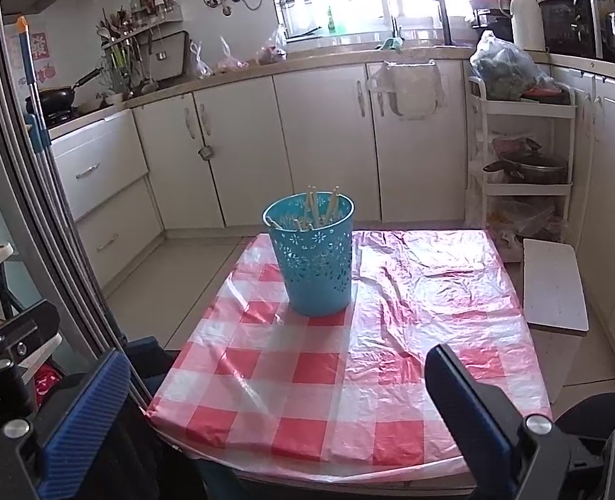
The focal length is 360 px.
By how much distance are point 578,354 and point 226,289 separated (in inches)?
39.72

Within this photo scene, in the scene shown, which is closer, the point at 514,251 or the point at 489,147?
the point at 489,147

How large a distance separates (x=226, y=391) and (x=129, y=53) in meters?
2.032

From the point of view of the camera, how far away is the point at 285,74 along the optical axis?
1.296m

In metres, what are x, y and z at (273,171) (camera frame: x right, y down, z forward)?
(-0.142, -0.332, 1.521)

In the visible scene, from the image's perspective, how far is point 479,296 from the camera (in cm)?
52.3

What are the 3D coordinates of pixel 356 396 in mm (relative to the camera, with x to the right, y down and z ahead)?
(60, 173, 407)

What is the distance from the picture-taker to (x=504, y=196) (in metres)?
1.175

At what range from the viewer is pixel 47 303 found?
0.453 ft

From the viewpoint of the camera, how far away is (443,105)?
1219mm

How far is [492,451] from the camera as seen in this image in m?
0.071

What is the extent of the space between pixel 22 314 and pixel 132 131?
5.363 ft

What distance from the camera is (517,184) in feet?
3.477

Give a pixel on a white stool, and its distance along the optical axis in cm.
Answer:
(555, 284), 73.8 cm

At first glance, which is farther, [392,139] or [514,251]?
[392,139]

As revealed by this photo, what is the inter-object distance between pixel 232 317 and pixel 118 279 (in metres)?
1.173

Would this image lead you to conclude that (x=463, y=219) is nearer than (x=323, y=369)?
No

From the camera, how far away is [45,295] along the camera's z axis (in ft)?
1.702
